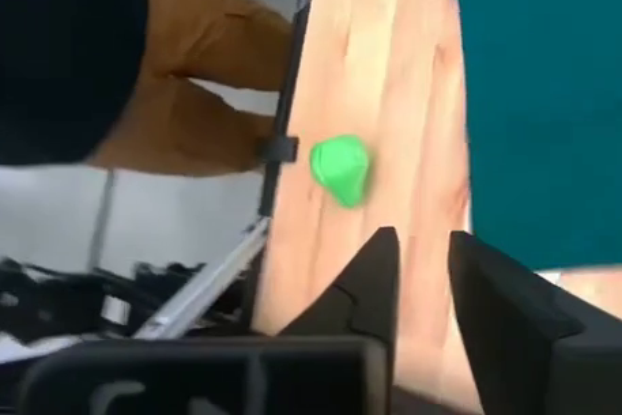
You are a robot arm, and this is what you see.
Question: to point at the dark green cloth at pixel (621, 75) how must the gripper move in left right and up down
Answer: Right 0.156 m; up 0.014 m.

Question: How much more forward travel do the fingers need to be level with the dark green cloth at pixel (621, 75)?
Answer: 0.204 m.

